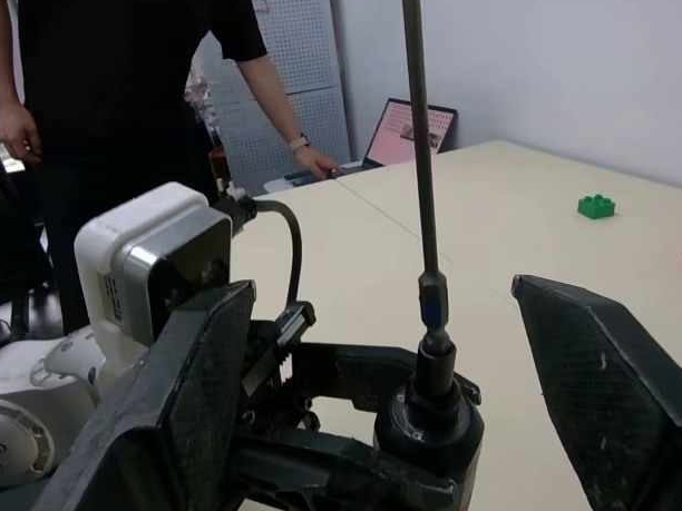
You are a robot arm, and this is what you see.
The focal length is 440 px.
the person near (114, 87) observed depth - 33.7 inches.
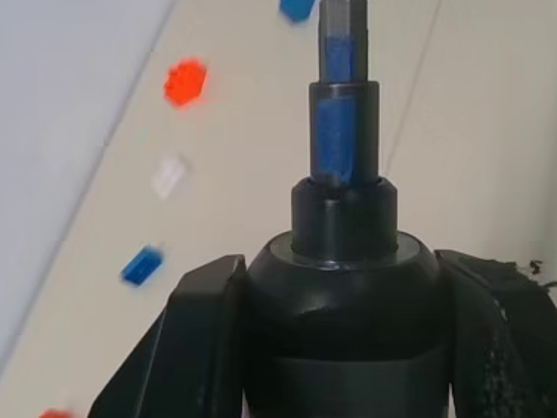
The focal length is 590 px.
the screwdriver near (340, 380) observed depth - 3.2 inches.
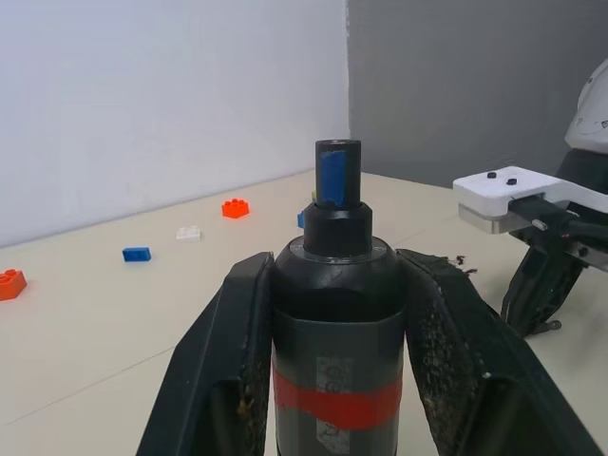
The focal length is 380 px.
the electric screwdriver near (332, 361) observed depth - 3.2 inches.
